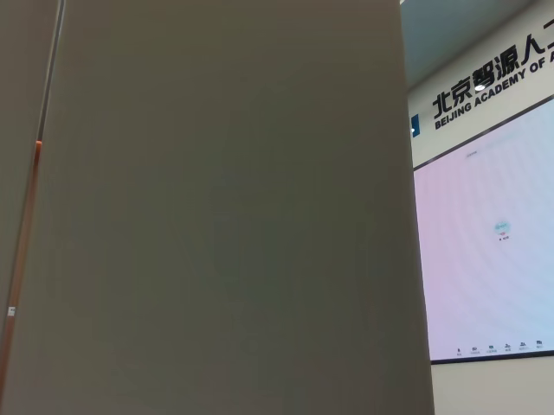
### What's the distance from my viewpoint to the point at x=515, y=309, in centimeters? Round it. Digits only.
526

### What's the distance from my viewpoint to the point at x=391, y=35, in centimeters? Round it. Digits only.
65

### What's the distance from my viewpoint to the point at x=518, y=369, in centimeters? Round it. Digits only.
519

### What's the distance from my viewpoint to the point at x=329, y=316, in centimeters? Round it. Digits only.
50

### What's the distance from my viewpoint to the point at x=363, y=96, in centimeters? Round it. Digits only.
60

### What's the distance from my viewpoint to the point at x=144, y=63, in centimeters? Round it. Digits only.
49

